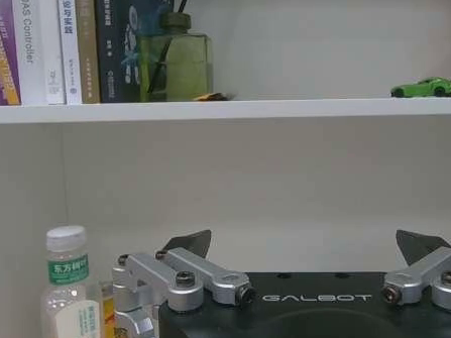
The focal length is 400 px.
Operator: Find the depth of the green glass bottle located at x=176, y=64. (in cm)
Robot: 51.9 cm
